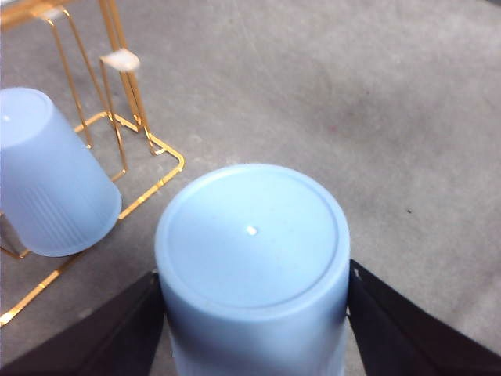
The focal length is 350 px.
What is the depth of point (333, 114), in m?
0.450
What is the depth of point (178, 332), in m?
0.102
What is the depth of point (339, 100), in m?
0.466
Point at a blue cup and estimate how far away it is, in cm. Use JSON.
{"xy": [253, 239], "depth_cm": 10.0}
